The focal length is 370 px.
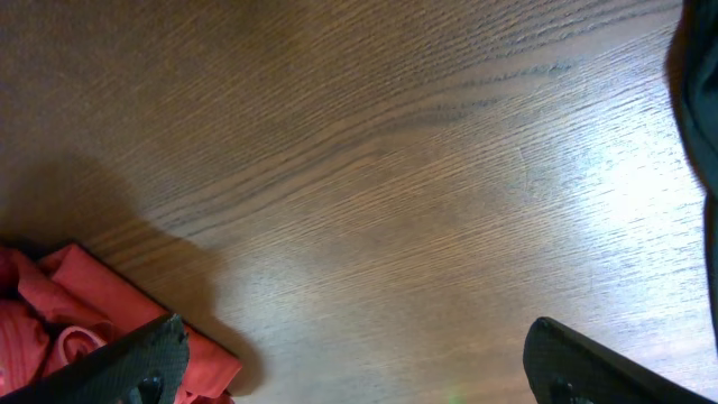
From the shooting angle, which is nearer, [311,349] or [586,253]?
[586,253]

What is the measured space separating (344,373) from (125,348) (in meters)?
0.282

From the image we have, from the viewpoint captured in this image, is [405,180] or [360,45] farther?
[405,180]

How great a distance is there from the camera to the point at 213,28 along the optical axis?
0.589 ft

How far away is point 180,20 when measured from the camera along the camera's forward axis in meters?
0.179

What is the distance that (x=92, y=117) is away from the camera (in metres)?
0.215

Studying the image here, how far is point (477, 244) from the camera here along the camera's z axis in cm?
23.0

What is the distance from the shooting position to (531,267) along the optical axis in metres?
0.235

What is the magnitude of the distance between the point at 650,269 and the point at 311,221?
0.215 metres

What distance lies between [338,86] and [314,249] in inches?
4.42

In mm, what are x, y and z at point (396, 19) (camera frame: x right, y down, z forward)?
(19, -84, 168)

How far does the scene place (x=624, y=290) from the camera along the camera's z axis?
23.6 centimetres

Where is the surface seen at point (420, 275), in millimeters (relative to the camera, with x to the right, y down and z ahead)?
(44, 51, 250)

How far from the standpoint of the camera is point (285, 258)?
0.257 meters

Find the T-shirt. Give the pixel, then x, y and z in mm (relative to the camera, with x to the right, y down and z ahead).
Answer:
[67, 303], at (-213, 76, 267)

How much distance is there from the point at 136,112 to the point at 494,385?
33.6 cm

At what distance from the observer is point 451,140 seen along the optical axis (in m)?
0.196

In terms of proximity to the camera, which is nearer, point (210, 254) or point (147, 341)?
point (147, 341)
